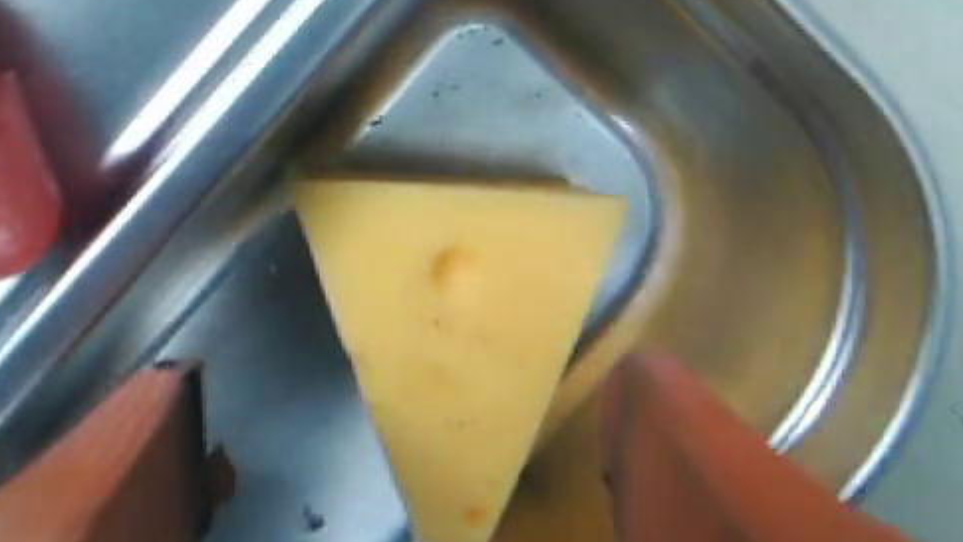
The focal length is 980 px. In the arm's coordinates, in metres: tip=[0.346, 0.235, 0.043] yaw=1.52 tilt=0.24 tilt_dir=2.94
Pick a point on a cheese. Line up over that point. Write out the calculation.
Cheese: pixel (461, 332)
Where the gripper would land: (405, 350)
Gap right in the picture ~ 0.009 m
Gap up in the picture ~ 0.002 m
Picture right, in the arm's axes = (cos(yaw), sin(yaw)) = (cos(1.52), sin(1.52)) = (0.051, 0.999)
Picture up, in the arm's axes = (-sin(yaw), cos(yaw)) = (-0.999, 0.051)
Move = gap right * picture right + gap up * picture up = 0.009 * (0.051, 0.999) + 0.002 * (-0.999, 0.051) = (-0.002, 0.009) m
New position = tip + move = (0.346, 0.235) + (-0.002, 0.009) = (0.344, 0.244) m
Distance to move = sqrt((-0.002)**2 + 0.009**2) = 0.009 m
Lined up already (within 0.02 m)? 0.009 < 0.02, so yes
